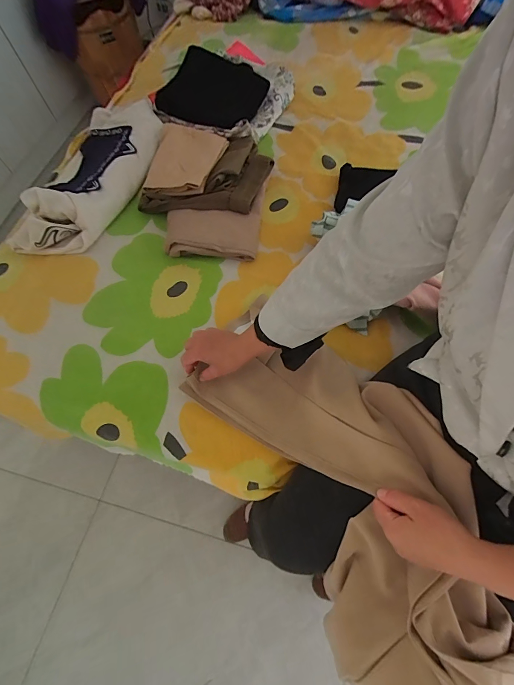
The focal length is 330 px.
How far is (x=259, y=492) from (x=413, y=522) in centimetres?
30.2

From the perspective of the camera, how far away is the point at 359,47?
1085mm

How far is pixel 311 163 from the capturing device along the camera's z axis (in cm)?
84.8

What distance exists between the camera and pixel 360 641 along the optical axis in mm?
371

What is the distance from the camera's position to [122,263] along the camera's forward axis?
725 mm

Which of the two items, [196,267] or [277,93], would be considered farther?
[277,93]

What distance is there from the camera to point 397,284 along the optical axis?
340 mm

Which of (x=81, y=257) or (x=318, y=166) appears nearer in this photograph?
(x=81, y=257)

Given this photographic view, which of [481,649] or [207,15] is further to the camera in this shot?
[207,15]

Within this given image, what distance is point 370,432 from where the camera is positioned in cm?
41.1

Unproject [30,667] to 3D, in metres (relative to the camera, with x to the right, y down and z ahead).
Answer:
(-0.588, 0.846, 0.825)

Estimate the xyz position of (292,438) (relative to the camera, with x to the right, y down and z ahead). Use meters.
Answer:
(0.056, 0.150, 0.496)

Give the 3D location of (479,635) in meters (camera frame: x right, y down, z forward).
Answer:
(0.234, 0.308, 0.322)

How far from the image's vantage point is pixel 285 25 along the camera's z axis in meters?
1.155

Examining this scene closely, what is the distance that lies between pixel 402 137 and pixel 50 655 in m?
1.637

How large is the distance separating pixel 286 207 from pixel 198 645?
44.54 inches

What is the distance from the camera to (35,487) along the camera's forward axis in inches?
40.81

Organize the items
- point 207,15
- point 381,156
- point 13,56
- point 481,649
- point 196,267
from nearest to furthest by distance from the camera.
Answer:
1. point 481,649
2. point 196,267
3. point 381,156
4. point 207,15
5. point 13,56

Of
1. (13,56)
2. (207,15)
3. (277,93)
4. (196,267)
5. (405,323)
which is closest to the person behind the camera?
(405,323)

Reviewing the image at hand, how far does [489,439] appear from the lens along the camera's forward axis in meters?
0.281

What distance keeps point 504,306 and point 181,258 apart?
62.2cm

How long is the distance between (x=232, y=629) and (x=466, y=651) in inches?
29.02

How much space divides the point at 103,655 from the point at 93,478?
44.9 centimetres
